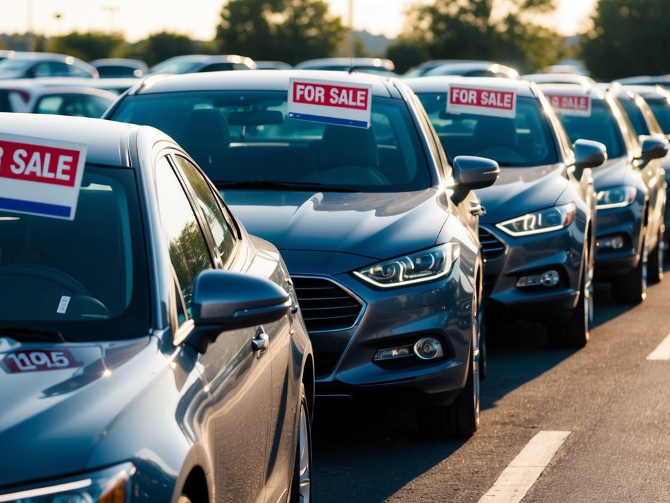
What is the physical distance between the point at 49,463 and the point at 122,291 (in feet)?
3.23

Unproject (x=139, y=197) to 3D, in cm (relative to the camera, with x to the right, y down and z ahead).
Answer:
(-52, -14, 403)

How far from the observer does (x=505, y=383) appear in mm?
8758

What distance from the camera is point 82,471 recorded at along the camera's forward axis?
289cm

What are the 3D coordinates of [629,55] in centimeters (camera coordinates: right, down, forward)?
(1489, -990, 7705)

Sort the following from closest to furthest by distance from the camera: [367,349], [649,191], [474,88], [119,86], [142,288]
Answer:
[142,288] < [367,349] < [474,88] < [649,191] < [119,86]

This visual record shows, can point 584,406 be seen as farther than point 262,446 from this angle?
Yes

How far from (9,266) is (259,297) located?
0.76 m

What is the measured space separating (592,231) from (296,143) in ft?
10.8

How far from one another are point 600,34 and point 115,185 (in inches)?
3002

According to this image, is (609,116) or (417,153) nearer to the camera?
(417,153)

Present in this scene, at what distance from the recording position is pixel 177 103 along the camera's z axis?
26.7ft

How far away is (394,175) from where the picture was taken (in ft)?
25.6

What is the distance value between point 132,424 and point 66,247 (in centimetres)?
109

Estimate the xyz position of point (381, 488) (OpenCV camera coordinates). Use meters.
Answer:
(0.19, 0.98, 6.25)

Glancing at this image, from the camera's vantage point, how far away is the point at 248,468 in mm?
3995

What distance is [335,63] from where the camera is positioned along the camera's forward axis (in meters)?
39.2

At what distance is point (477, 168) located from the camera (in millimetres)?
7878

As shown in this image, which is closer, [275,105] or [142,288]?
[142,288]

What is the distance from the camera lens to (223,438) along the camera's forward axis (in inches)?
144

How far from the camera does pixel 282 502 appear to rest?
4.61 m

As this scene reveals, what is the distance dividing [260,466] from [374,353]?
247cm

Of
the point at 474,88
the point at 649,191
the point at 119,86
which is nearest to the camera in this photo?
the point at 474,88
